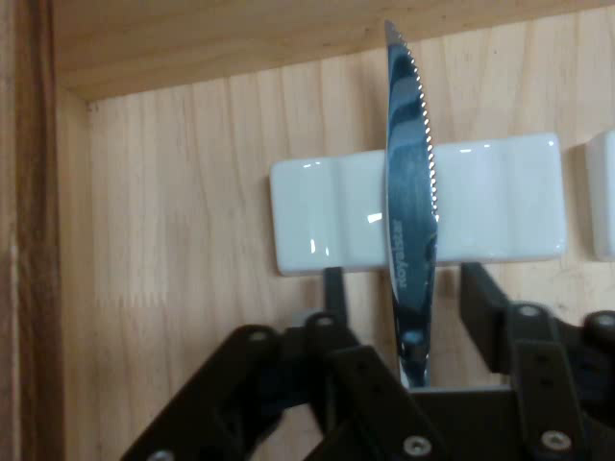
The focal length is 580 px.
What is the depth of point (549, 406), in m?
0.100
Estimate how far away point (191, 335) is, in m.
0.234
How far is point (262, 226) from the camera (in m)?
0.235
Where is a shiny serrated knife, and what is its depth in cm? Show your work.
Pixel: (410, 173)
Endpoints: (386, 204), (434, 202)
Size in pixels = √((434 − 386)² + (204 − 202)²) = 48 px
Physical size ≈ 1.6 cm
Depth = focal length × physical size / size in pixels = 580 × 1.6 / 48 = 19.3 cm
